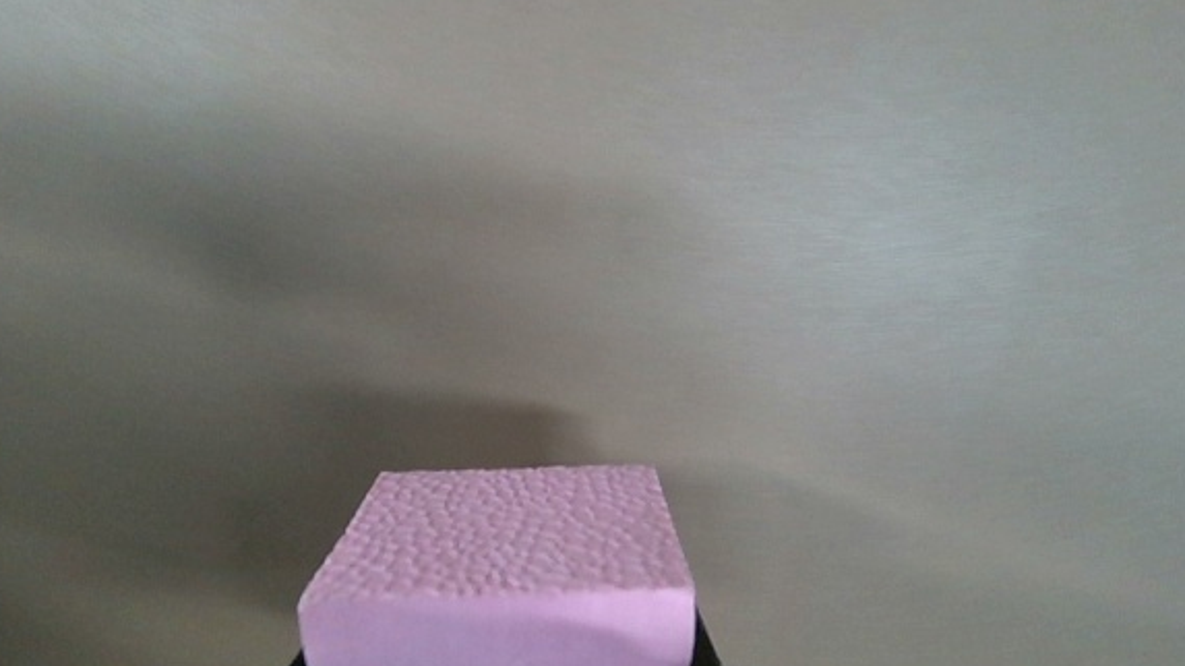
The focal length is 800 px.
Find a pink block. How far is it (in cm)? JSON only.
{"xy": [497, 615], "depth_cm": 11.2}
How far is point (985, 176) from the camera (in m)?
0.208
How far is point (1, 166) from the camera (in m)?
0.222
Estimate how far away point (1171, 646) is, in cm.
22.1
